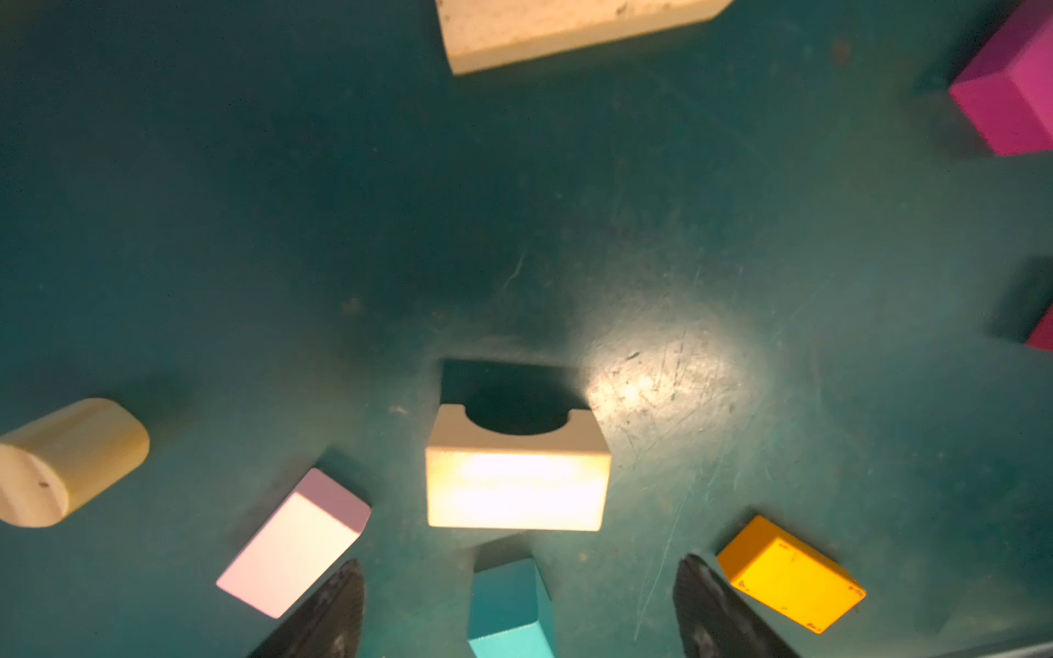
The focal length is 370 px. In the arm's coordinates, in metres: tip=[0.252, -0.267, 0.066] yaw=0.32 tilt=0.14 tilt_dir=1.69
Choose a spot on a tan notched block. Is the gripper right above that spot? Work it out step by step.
Tan notched block: at (502, 481)
Spot straight below the gripper: (513, 497)
Gap right in the picture ≈ -0.003 m
Gap up in the picture ≈ 0.005 m
Picture right, in the arm's axes = (cos(yaw), sin(yaw)) = (cos(0.32), sin(0.32)) = (0.949, 0.315)
Picture up, in the arm's axes = (-sin(yaw), cos(yaw)) = (-0.315, 0.949)
Move = gap right * picture right + gap up * picture up = -0.003 * (0.949, 0.315) + 0.005 * (-0.315, 0.949) = (-0.004, 0.004) m
Goal = tip + move = (0.252, -0.267) + (-0.004, 0.004) = (0.248, -0.263) m
Distance to move = sqrt((-0.004)^2 + 0.004^2) = 0.006 m
Lined up (within 0.02 m)? 0.006 < 0.02, so yes
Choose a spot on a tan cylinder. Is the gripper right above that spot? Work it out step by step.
Tan cylinder: at (89, 430)
Spot straight below the gripper: (513, 497)
Gap right in the picture ≈ -0.146 m
Gap up in the picture ≈ 0.018 m
Picture right, in the arm's axes = (cos(yaw), sin(yaw)) = (cos(0.32), sin(0.32)) = (0.949, 0.315)
Picture up, in the arm's axes = (-sin(yaw), cos(yaw)) = (-0.315, 0.949)
Move = gap right * picture right + gap up * picture up = -0.146 * (0.949, 0.315) + 0.018 * (-0.315, 0.949) = (-0.144, -0.029) m
Goal = tip + move = (0.252, -0.267) + (-0.144, -0.029) = (0.108, -0.296) m
Distance to move = sqrt((-0.144)^2 + (-0.029)^2) = 0.147 m
Lined up (within 0.02 m)? 0.147 >= 0.02, so no
